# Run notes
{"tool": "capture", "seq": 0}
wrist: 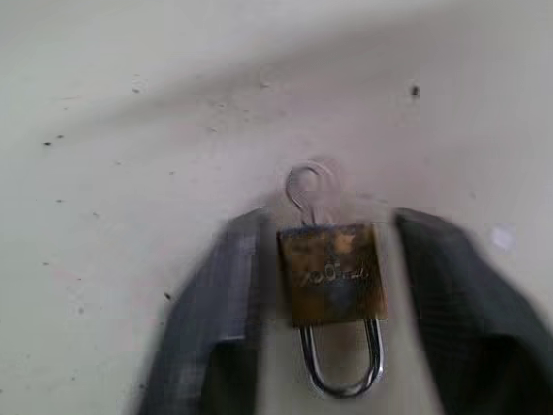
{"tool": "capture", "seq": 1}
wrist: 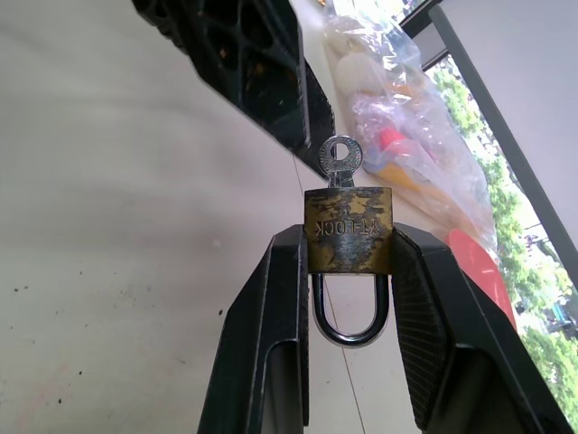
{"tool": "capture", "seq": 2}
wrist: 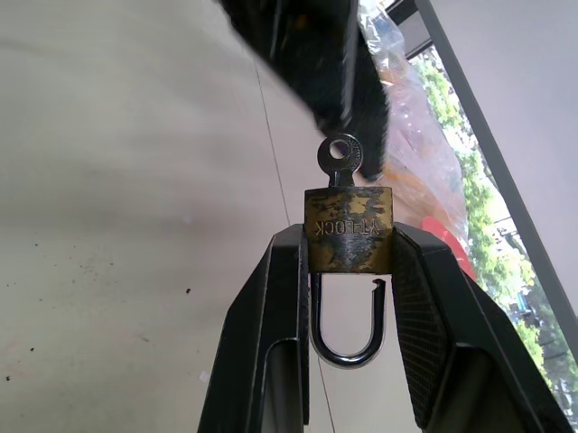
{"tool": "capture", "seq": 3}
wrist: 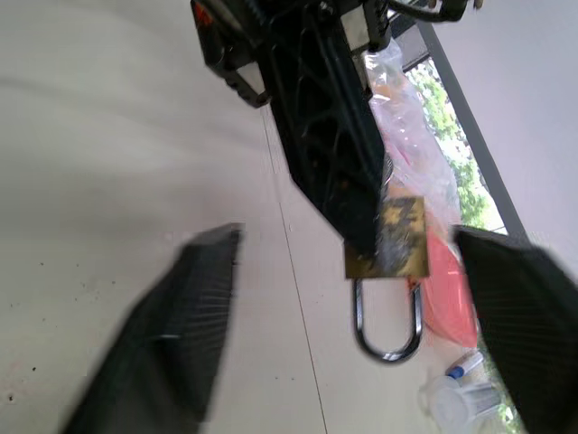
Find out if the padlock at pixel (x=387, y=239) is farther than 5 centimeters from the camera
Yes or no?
Yes.
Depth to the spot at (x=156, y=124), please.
Around 25.0 centimeters.
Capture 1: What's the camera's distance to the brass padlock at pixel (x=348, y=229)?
Around 9.4 centimeters.
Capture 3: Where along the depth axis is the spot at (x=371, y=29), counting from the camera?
Around 13.0 centimeters.
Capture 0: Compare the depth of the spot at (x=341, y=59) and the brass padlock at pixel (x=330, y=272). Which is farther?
The spot at (x=341, y=59).
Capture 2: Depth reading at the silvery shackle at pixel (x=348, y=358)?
Around 9.8 centimeters.
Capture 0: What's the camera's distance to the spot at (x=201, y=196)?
Around 10.7 centimeters.
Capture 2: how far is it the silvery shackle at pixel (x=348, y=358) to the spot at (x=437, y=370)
Around 3.9 centimeters.
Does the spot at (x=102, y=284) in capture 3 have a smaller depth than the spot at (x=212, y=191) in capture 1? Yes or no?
Yes.
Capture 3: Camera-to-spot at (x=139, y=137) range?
Around 23.5 centimeters.
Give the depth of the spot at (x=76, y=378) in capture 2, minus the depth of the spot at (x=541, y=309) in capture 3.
7.7 centimeters.
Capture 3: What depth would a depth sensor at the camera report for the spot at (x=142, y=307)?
Around 6.6 centimeters.
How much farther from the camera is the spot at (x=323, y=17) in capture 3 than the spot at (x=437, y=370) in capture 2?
3.3 centimeters.
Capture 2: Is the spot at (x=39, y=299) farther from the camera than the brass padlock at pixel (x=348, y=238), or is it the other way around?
The spot at (x=39, y=299).
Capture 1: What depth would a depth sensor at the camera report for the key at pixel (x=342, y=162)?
Around 10.6 centimeters.
